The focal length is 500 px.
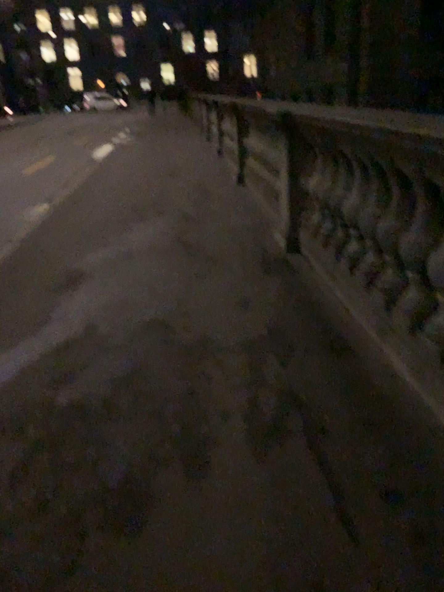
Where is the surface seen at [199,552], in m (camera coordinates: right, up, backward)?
(-0.06, -0.77, -1.45)

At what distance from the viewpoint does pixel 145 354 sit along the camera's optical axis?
2.56m

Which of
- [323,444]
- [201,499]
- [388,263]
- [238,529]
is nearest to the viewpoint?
[238,529]

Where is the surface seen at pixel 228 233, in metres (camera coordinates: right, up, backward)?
(0.07, 0.50, -4.46)

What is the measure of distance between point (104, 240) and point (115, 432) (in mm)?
2892

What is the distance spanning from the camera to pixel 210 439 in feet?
6.26

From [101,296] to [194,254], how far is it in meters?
0.95

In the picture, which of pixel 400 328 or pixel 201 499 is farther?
pixel 400 328

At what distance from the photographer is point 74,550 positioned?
1495 millimetres

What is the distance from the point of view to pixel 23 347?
8.96 ft

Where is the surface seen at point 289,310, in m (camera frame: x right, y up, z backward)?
(0.40, -0.12, -2.89)

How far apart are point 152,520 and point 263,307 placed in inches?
62.7

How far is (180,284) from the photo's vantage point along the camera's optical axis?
3434mm

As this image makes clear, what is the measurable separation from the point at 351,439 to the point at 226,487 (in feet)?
1.65

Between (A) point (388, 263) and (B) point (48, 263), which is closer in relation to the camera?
(A) point (388, 263)

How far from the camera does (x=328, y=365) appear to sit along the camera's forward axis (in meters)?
2.31

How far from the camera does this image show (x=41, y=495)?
1.71 meters

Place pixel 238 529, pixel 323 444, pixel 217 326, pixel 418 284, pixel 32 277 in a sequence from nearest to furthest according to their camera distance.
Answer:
pixel 238 529
pixel 323 444
pixel 418 284
pixel 217 326
pixel 32 277

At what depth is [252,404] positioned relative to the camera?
2.09 m

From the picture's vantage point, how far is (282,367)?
2328 mm

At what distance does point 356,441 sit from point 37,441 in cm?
124

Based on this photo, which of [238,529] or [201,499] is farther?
[201,499]

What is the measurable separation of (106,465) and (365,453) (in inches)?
36.9
